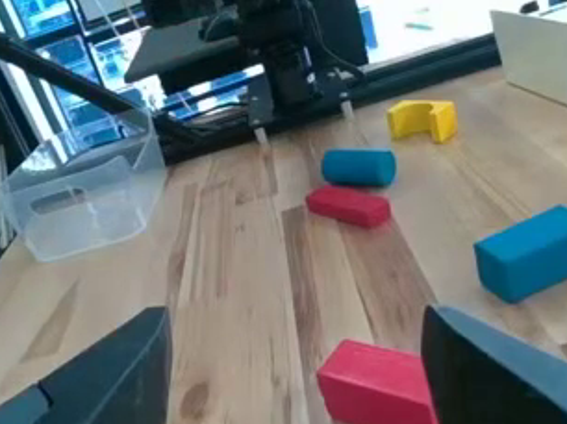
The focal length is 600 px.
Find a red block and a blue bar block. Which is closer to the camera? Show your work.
Red block: pixel (373, 384), depth ≈ 28.0 cm
Blue bar block: pixel (541, 252), depth ≈ 33.2 cm
Compare the depths: 28.0 < 33.2
Closer: red block
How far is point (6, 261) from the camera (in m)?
0.63
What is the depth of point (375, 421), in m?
0.29
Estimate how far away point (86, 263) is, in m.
0.57
